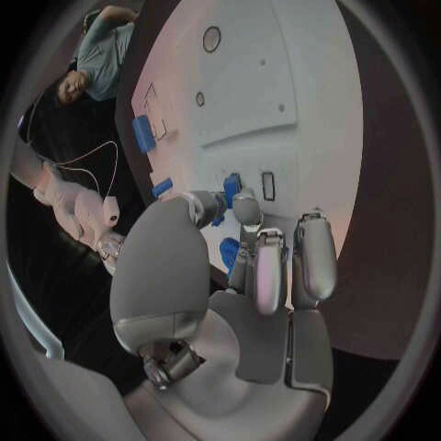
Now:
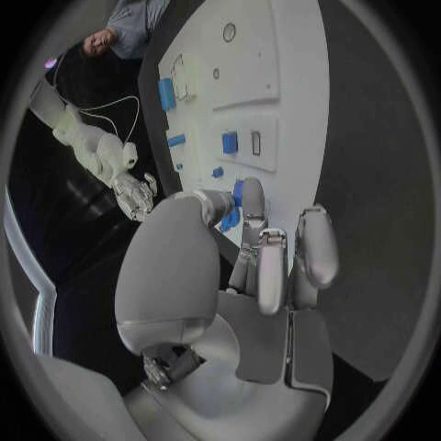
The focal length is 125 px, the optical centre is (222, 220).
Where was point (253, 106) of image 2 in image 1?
[258, 136]
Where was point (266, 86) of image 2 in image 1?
[277, 108]
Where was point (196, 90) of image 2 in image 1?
[177, 124]
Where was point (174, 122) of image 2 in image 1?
[157, 166]
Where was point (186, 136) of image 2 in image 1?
[172, 180]
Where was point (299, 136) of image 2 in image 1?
[327, 171]
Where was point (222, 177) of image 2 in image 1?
[224, 225]
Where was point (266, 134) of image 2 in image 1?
[282, 173]
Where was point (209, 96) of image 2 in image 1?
[194, 129]
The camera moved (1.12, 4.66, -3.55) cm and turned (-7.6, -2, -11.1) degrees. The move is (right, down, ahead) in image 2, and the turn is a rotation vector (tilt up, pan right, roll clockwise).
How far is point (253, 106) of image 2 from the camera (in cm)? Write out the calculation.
Match in image 1: (258, 136)
Lens distortion: too large to triangulate
Depth by eye ≈ 12.7 cm
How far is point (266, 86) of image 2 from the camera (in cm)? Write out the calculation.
Match in image 1: (277, 108)
Lens distortion: too large to triangulate
Depth by eye ≈ 9.9 cm
